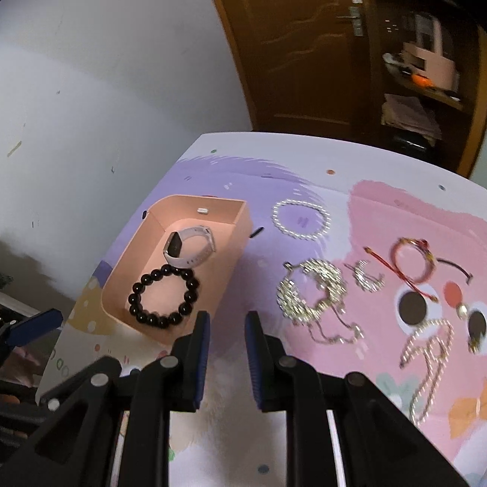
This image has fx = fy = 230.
To grasp the watch at (x=172, y=247), the gripper must open about 0.06 metres.
The depth of the peach box at (x=172, y=214) is 0.32 metres.
From the viewpoint of this photo, the watch at (x=172, y=247) is 0.28 metres away.
